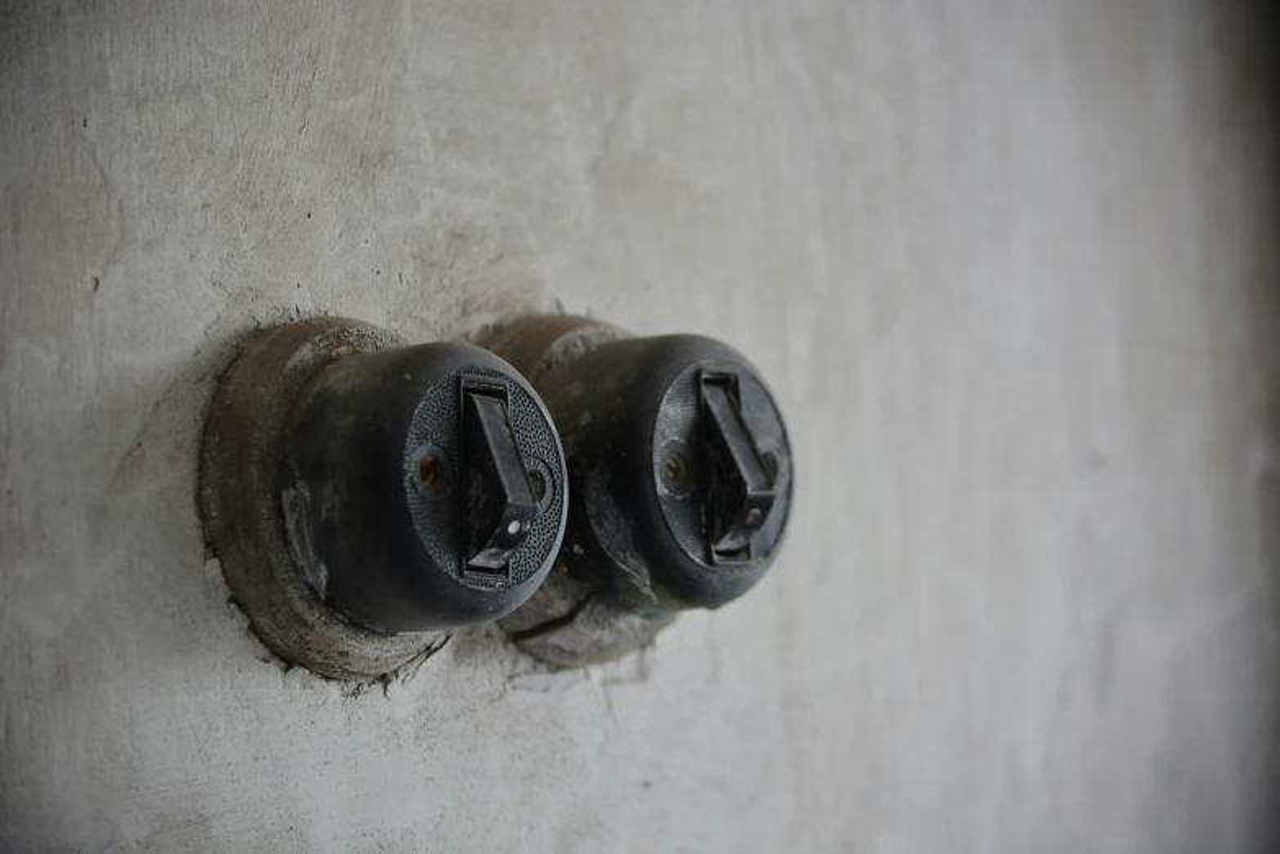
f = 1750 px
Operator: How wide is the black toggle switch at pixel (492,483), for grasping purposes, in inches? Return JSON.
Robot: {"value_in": 0.5}
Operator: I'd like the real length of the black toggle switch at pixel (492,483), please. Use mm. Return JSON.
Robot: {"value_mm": 39}
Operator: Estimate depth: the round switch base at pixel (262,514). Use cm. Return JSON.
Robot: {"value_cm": 36.4}
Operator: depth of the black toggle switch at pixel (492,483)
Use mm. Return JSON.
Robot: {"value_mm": 358}
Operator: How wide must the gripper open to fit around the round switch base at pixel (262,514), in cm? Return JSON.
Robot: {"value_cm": 7.0}
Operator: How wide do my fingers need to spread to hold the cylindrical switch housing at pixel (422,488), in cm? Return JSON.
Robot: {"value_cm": 6.0}
